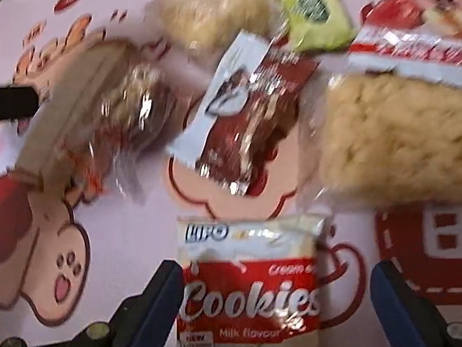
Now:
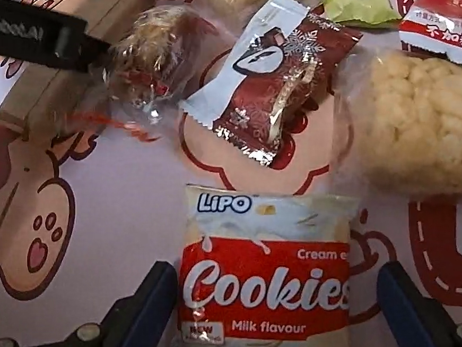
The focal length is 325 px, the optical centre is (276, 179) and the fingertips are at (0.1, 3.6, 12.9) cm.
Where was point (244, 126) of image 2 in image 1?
[219, 164]
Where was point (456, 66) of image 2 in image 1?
[407, 79]
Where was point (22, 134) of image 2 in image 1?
[37, 186]
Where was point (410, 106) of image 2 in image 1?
[361, 127]
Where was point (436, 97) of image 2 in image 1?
[387, 114]
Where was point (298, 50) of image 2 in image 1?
[261, 86]
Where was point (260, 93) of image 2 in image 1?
[230, 132]
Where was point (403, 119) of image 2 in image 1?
[354, 141]
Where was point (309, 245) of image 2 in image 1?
[278, 262]
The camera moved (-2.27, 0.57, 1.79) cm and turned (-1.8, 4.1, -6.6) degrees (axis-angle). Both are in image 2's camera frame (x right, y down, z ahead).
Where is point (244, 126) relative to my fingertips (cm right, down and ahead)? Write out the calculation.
Match in image 1: (219, 164)
Lens distortion: small
With the camera's turn undone = (219, 164) rotated by (1.8, -4.1, 6.6) degrees = (197, 146)
Parallax in x = 197 - 244 = -47 px
Pixels from centre = 197 - 276 = -79 px
Depth = (focal length · move right - pixels from centre · move ahead) / parallax = (325 · (-2.27) - (-79) · 1.79) / (-47) = (-737.75 - (-141.41)) / (-47) = -596.34 / (-47) = 12.7 cm
Right of the camera = (x - centre x) · depth / focal length = (244 - 276) · 12.7 / 325 = -1.3 cm
Down from the camera = (y - centre y) · depth / focal length = (126 - 179) · 12.7 / 325 = -2.1 cm
From the fingertips = (right, down, depth) - fingertips = (-1.3, -2.1, 12.7) - (0.1, 3.6, 12.9) = (-1.4, -5.7, -0.2) cm
Between the fingers? no
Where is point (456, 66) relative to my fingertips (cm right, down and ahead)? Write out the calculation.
Match in image 1: (407, 79)
Lens distortion: too large to triangulate
Estimated depth ≈ 11.7 cm
Right of the camera ≈ 7.7 cm
Down from the camera ≈ -4.8 cm
From the fingertips = (right, down, depth) - fingertips = (7.7, -4.8, 11.7) - (0.1, 3.6, 12.9) = (7.6, -8.4, -1.2) cm
Between the fingers? no
